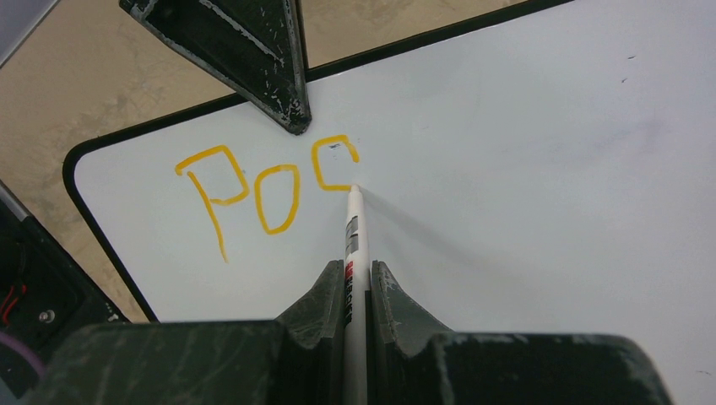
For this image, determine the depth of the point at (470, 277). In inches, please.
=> 8.4 inches.
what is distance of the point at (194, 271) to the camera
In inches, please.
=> 8.3 inches.
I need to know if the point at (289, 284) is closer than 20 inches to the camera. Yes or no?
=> Yes.
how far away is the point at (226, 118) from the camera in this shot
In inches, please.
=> 7.1 inches.
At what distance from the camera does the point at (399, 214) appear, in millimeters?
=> 199 millimeters.
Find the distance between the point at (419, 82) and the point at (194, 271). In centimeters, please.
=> 16.1 centimeters.
